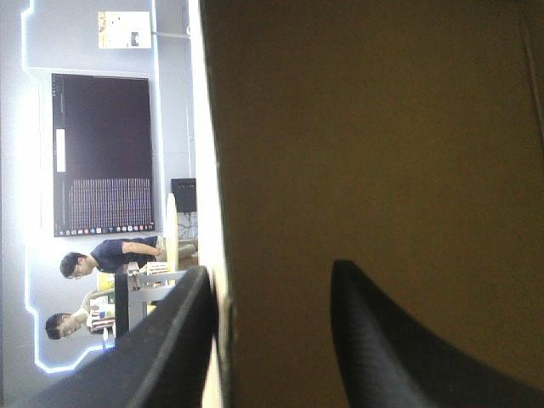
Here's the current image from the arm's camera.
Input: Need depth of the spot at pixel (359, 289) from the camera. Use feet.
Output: about 0.3 ft
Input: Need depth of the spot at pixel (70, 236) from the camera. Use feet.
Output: about 12.1 ft
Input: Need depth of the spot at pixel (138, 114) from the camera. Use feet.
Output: about 12.9 ft
